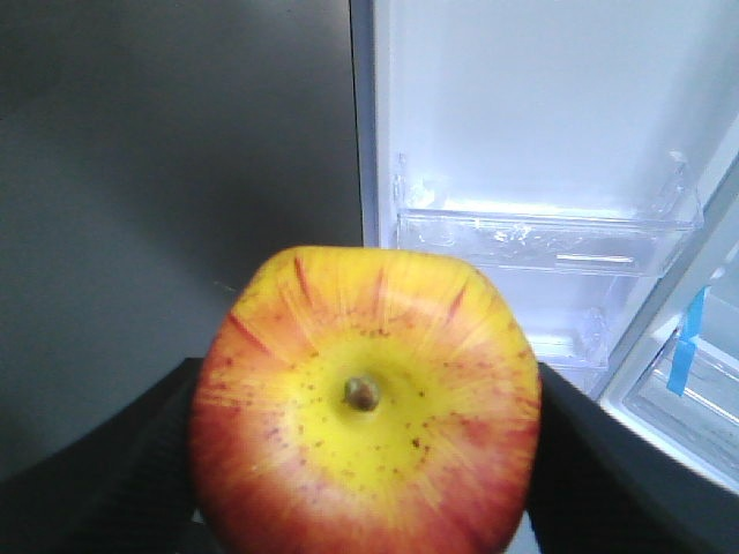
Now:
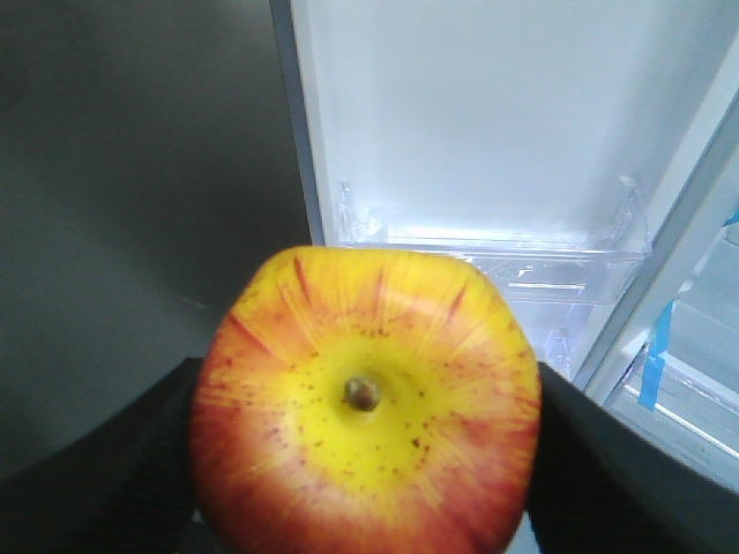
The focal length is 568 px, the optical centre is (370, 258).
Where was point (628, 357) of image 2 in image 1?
[659, 341]
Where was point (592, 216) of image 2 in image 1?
[640, 192]
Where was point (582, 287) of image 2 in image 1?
[629, 260]
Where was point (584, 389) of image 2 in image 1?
[615, 372]
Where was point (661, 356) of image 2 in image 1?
[692, 340]
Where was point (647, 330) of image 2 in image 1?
[679, 315]
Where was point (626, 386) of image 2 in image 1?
[656, 370]
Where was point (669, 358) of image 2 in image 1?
[700, 342]
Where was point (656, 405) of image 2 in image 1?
[685, 390]
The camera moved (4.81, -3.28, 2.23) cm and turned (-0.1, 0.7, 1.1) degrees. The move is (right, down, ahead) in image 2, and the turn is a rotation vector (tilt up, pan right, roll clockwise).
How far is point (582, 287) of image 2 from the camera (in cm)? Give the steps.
In image 1: (629, 260)
Lens distortion: small
Without the rotation = (629, 260) rotated by (0.1, -0.7, -1.1) degrees = (621, 254)
Parallax in x = 621 - 582 = 39 px
Pixels from centre = 621 - 370 = 251 px
Depth = (focal length * move right - pixels from centre * move ahead) / parallax = (568 * 4.81 - 251 * 2.23) / 39 = (2732.08 - 559.73) / 39 = 2172.35 / 39 = 55.7 cm
